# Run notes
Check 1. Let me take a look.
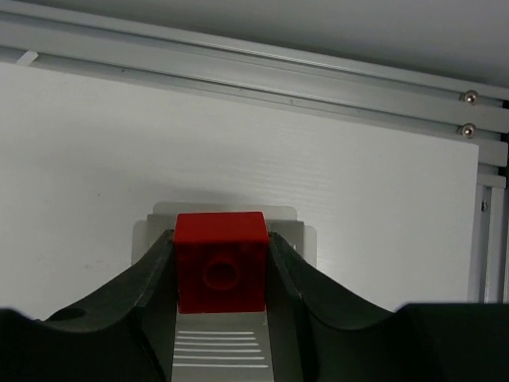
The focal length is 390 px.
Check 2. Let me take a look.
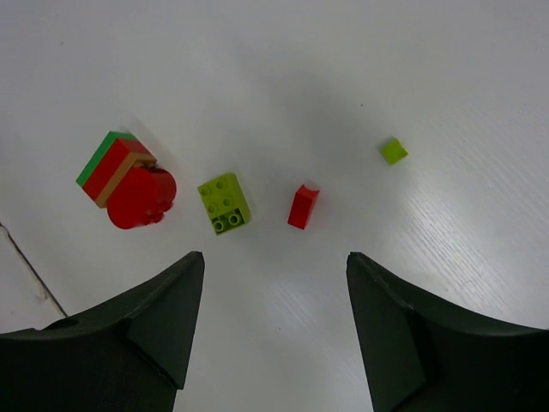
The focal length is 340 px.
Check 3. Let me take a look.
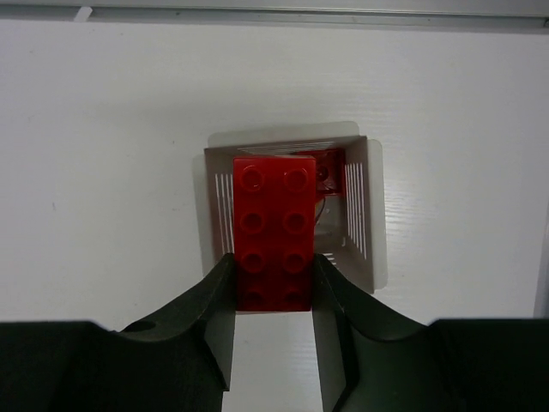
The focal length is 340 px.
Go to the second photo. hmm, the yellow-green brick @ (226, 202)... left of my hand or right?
left
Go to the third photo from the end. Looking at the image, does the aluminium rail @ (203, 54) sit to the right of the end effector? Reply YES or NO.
NO.
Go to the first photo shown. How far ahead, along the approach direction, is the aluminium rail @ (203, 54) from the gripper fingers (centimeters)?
19.5
